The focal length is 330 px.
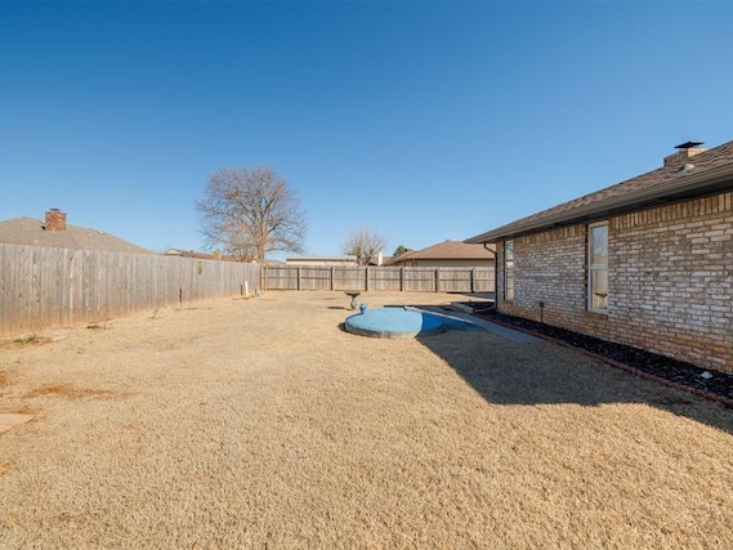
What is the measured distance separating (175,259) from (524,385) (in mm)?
13330

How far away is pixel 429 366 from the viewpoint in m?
5.31

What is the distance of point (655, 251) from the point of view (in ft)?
18.5

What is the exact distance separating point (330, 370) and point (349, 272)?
58.8ft

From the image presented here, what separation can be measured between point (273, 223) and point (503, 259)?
24.6 metres

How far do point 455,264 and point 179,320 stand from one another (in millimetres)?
22115

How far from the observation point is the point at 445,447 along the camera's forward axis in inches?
110

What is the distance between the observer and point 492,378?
4.68 meters

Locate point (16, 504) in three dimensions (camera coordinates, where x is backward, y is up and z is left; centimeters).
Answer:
(-200, -143, 219)

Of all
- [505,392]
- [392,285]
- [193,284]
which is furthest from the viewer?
[392,285]

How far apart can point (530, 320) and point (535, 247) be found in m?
2.00

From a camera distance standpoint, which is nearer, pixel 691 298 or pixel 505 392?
pixel 505 392

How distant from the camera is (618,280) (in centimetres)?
638

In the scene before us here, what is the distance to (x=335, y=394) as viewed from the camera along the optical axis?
13.2ft

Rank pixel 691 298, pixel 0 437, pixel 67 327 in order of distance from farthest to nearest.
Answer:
1. pixel 67 327
2. pixel 691 298
3. pixel 0 437

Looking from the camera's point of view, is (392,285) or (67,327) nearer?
(67,327)

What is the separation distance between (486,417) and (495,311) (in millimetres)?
8870

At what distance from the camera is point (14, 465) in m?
2.41

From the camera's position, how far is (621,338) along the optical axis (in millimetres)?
6306

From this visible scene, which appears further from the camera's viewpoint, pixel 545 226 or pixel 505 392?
pixel 545 226

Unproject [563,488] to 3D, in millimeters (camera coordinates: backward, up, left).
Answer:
(-2269, -1417, -1300)

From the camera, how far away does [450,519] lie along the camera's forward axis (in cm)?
197

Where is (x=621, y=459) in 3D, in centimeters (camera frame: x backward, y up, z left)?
(-264, -141, -195)
